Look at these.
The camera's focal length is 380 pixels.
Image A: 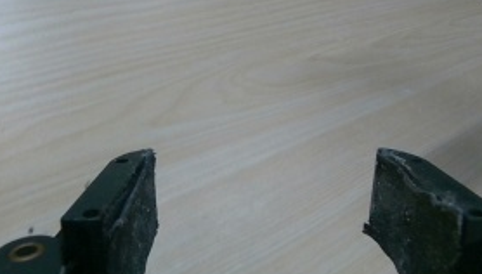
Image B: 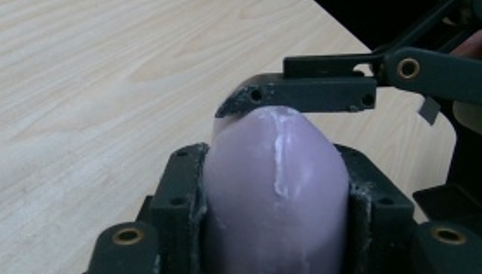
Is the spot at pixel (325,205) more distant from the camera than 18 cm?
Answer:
no
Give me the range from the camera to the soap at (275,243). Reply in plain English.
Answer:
Approximately 7.2 cm.
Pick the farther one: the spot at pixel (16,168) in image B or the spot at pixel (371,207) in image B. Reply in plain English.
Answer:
That would be the spot at pixel (16,168) in image B.
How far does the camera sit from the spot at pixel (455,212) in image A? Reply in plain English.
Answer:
6.9 cm.
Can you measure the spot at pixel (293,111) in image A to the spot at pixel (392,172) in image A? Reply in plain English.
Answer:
19.6 cm
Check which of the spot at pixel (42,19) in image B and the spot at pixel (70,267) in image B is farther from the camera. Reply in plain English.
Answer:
The spot at pixel (42,19) in image B is further away.
